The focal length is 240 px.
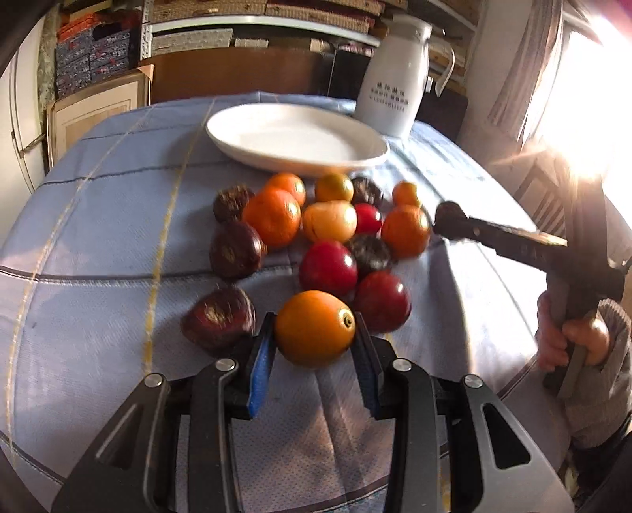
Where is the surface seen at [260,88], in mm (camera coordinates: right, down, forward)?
(-249, -824, 939)

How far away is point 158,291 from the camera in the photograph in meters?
0.15

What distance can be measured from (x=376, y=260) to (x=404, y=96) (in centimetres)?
42.8

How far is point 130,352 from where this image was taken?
0.11 metres

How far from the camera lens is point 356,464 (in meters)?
0.10

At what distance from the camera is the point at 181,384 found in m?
0.07

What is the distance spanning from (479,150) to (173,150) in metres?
1.65

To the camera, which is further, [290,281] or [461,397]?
[290,281]

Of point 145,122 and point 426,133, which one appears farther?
point 426,133

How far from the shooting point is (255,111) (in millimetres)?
350

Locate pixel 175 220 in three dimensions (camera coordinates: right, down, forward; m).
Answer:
(-0.123, -0.035, 0.192)

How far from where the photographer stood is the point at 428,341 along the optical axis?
15.9 cm

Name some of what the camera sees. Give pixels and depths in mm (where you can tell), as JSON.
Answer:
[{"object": "wrinkled dark red fruit", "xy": [219, 320], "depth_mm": 123}, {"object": "bright window", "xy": [584, 110]}, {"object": "orange fruit", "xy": [313, 327], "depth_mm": 97}]

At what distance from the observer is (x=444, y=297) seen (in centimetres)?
19.0

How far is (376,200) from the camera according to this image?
24.1 centimetres

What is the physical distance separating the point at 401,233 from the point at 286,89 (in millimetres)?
1160

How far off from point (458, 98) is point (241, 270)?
1.70 metres
